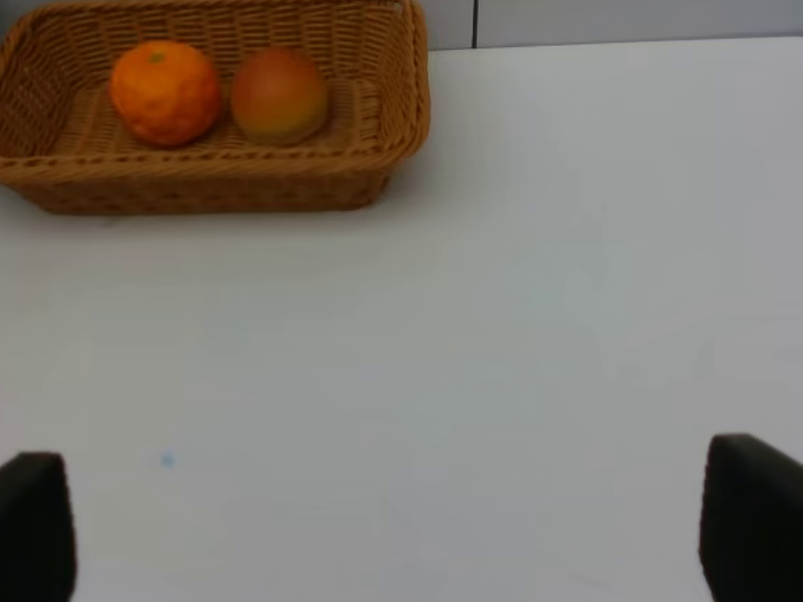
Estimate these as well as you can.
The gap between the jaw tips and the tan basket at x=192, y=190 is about 43.7 cm.
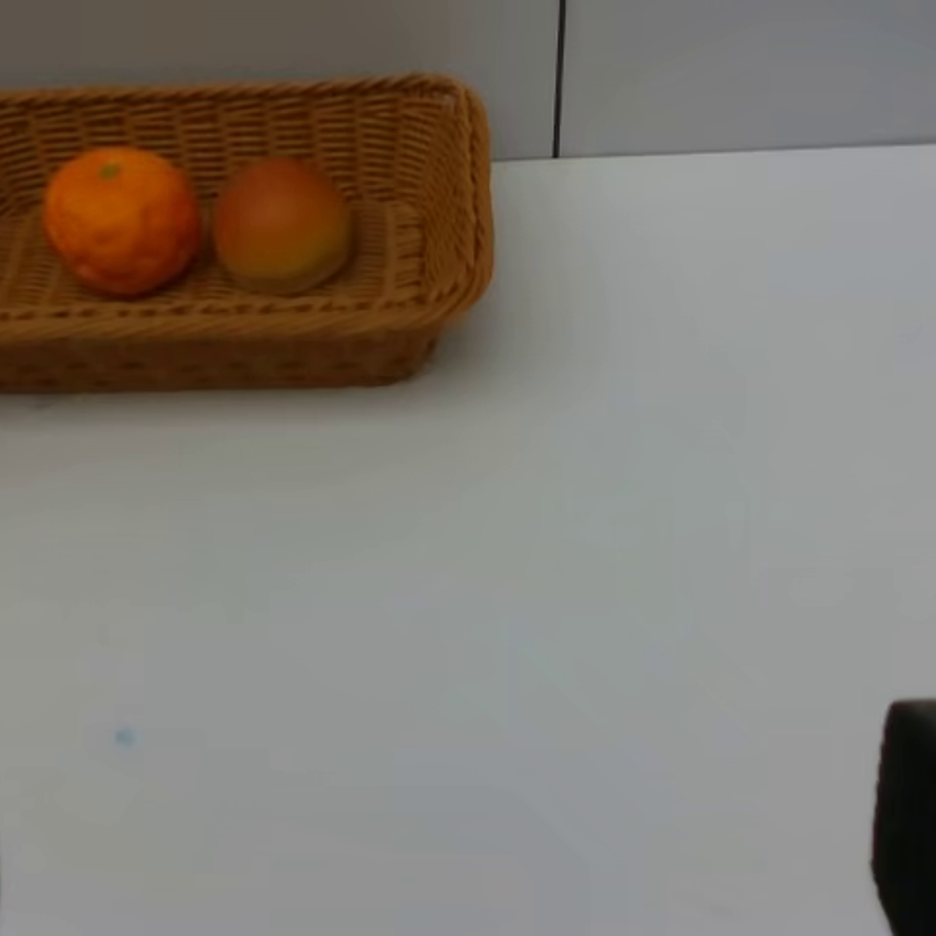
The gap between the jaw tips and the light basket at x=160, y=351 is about 43.1 cm.
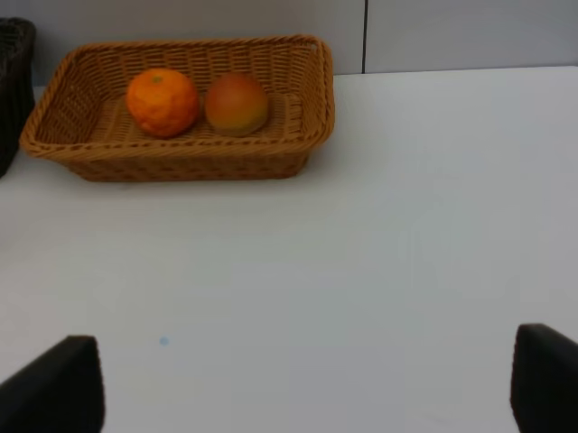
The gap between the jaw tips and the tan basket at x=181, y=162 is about 43.4 cm.
